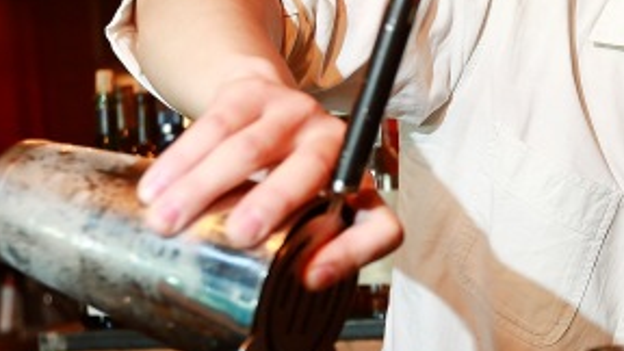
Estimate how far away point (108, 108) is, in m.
2.797
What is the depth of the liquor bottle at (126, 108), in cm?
298.7
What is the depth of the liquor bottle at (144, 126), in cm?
289.1
